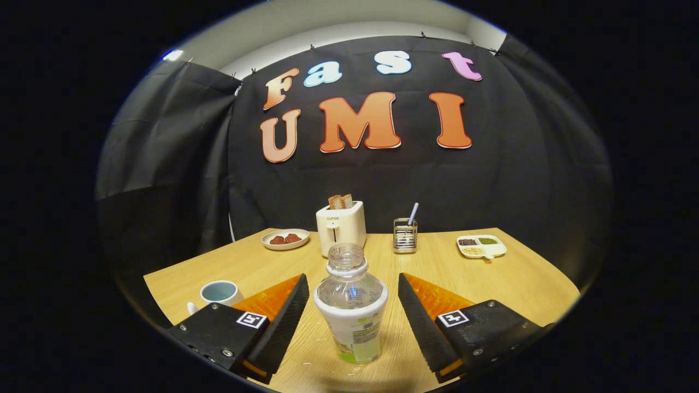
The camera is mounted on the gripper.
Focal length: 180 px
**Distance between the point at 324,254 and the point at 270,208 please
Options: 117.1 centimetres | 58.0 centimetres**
58.0 centimetres

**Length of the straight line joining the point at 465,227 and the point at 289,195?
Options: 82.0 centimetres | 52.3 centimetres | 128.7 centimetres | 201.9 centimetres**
82.0 centimetres

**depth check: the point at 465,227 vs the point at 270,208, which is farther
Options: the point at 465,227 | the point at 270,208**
the point at 270,208

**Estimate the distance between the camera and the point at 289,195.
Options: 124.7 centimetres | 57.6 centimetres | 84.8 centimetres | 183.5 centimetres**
84.8 centimetres

